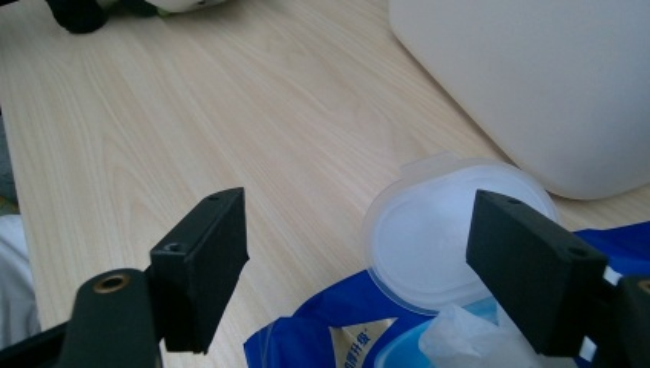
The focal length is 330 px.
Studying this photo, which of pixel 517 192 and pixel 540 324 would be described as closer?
pixel 540 324

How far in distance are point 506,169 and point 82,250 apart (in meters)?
0.25

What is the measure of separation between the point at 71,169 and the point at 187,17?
0.744ft

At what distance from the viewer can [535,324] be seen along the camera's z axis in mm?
73

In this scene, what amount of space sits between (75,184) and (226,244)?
0.23 meters

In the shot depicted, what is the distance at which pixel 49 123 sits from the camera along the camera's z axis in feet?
0.96

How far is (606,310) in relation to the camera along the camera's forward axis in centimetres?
6.2

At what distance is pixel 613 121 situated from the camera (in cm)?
14.9

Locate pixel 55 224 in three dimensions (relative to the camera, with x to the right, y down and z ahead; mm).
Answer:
(-184, 28, 227)

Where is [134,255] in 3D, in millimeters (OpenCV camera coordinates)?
(-119, 45, 208)

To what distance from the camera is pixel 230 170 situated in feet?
0.79

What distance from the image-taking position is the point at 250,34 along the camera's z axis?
1.153 ft

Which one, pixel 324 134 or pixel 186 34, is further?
pixel 186 34

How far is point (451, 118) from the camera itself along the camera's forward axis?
0.25 m

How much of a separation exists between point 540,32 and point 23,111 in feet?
1.34

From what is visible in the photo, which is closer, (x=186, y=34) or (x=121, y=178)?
(x=121, y=178)

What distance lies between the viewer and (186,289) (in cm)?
6.6
